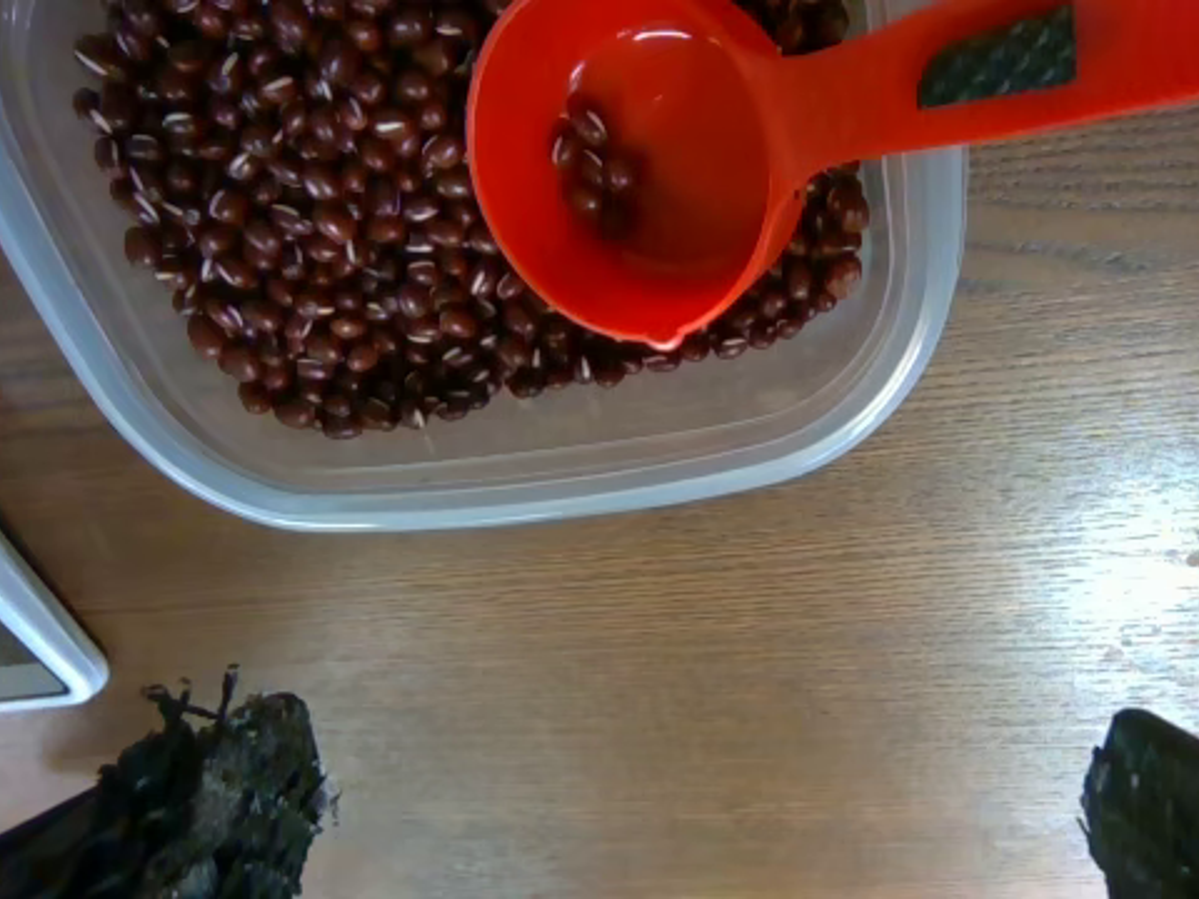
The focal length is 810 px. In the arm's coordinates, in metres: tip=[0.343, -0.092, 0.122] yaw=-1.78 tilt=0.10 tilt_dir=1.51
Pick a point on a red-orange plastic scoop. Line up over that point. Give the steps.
Red-orange plastic scoop: pixel (735, 116)
Where the gripper would land: (749, 504)
Error right in the image ≈ -0.005 m
Error up in the image ≈ 0.064 m
Image right, in the arm's axes = (cos(yaw), sin(yaw)) = (cos(-1.78), sin(-1.78)) = (-0.208, -0.978)
Image up, in the arm's axes = (-sin(yaw), cos(yaw)) = (0.978, -0.208)
Move = error right × image right + error up × image up = -0.005 × (-0.208, -0.978) + 0.064 × (0.978, -0.208) = (0.064, -0.008) m
Goal = tip + move = (0.343, -0.092) + (0.064, -0.008) = (0.407, -0.100) m
Length of the move = √(0.064² + (-0.008)²) = 0.064 m
Lined up before moving (within 0.02 m)? 0.064 ≥ 0.02, so no
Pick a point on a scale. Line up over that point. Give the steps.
Scale: pixel (13, 660)
Where the gripper would land: (749, 504)
Error right in the image ≈ -0.252 m
Error up in the image ≈ -0.113 m
Image right, in the arm's axes = (cos(yaw), sin(yaw)) = (cos(-1.78), sin(-1.78)) = (-0.208, -0.978)
Image up, in the arm's axes = (-sin(yaw), cos(yaw)) = (0.978, -0.208)
Move = error right × image right + error up × image up = -0.252 × (-0.208, -0.978) + (-0.113) × (0.978, -0.208) = (-0.058, 0.270) m
Goal = tip + move = (0.343, -0.092) + (-0.058, 0.270) = (0.285, 0.178) m
Length of the move = √((-0.058)² + 0.270²) = 0.276 m
Lined up before moving (within 0.02 m)? 0.276 ≥ 0.02, so no
